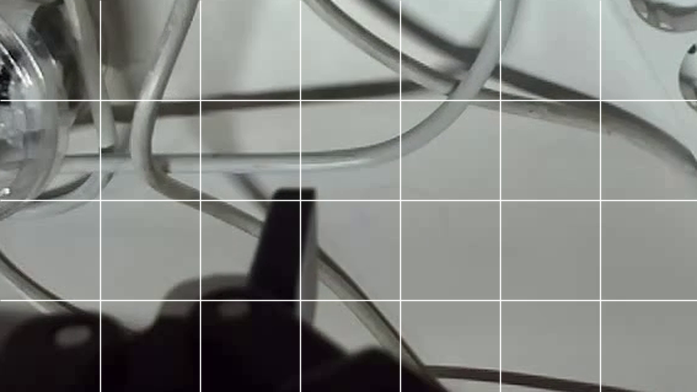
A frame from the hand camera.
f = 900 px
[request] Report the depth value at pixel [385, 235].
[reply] 44.6 centimetres
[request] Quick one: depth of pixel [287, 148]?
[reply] 42.7 centimetres
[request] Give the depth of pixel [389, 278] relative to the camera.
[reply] 46.0 centimetres
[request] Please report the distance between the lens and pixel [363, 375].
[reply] 9.6 centimetres
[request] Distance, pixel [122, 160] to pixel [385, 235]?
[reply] 13.0 centimetres
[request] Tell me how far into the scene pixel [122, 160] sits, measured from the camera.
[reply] 41.8 centimetres
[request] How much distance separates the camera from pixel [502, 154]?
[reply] 41.0 centimetres
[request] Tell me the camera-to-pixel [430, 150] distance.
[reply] 41.5 centimetres
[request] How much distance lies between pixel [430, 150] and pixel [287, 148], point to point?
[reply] 6.8 centimetres
